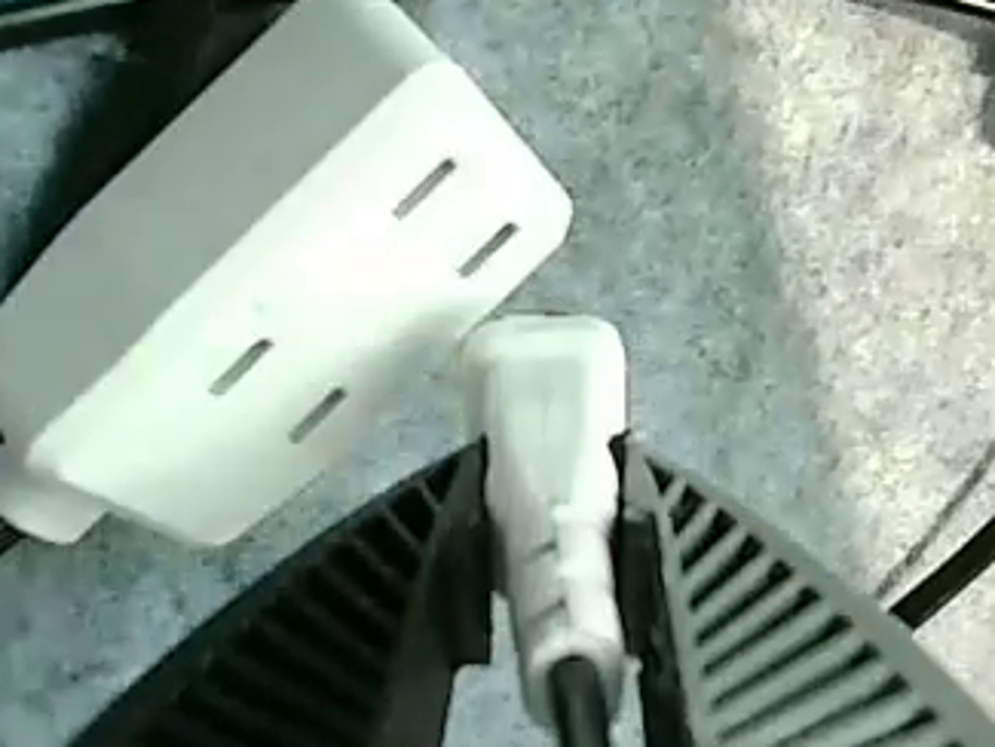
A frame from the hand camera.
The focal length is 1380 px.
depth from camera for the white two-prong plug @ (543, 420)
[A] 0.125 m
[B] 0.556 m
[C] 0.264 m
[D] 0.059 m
A
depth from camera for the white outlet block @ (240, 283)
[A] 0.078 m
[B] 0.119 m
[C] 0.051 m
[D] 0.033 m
B
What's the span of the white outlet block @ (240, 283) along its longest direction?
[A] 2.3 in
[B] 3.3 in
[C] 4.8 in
A
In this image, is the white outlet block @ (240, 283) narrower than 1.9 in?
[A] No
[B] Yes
B
